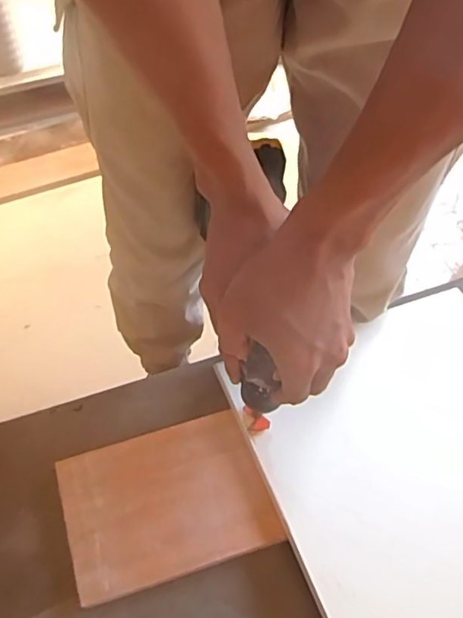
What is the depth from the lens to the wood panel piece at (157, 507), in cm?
54.6
